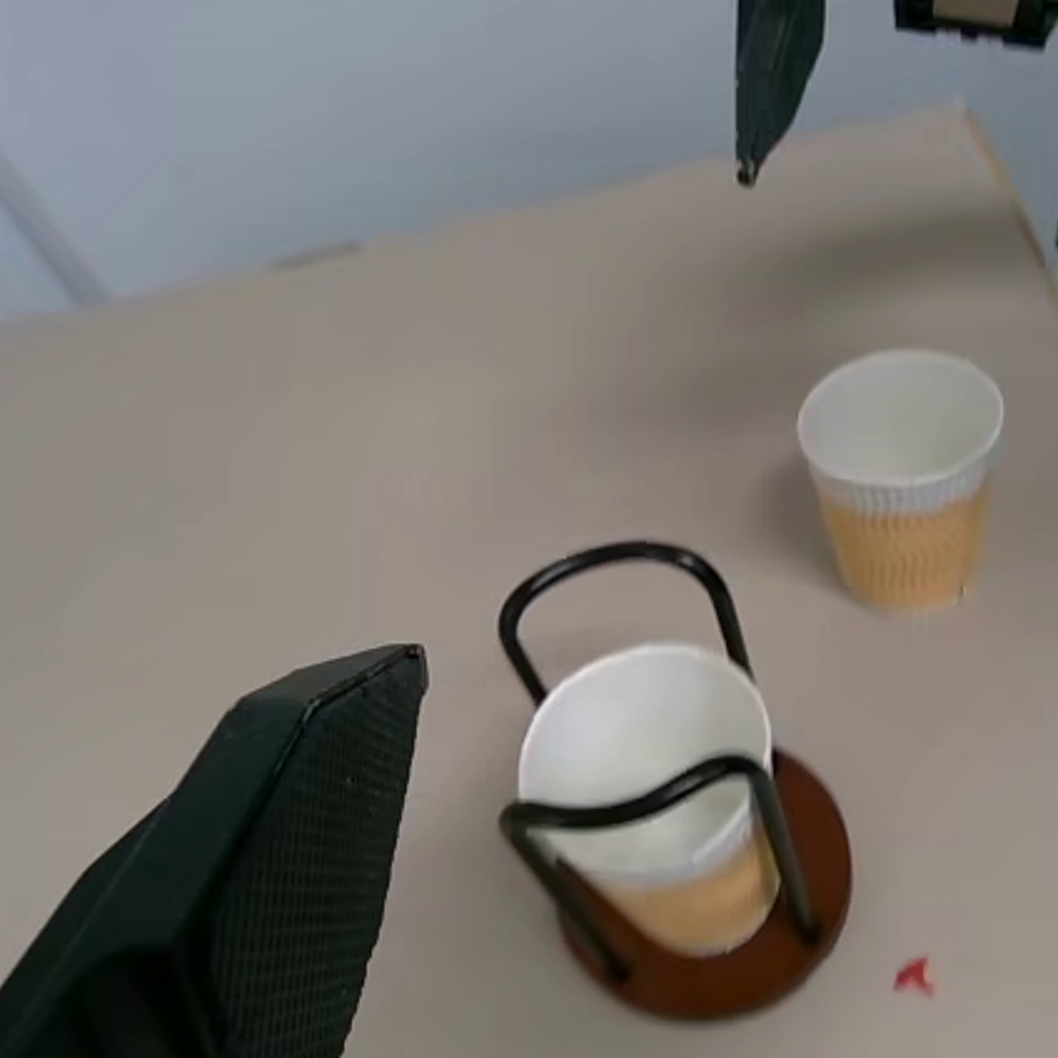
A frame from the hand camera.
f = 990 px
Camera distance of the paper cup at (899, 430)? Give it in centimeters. 37.7 cm.
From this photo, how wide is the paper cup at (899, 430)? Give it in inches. 2.2 in.
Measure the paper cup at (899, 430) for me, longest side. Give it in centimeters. 9.7 cm.
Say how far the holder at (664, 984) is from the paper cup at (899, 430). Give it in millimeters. 218 mm.
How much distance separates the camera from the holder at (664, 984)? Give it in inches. 12.5 in.
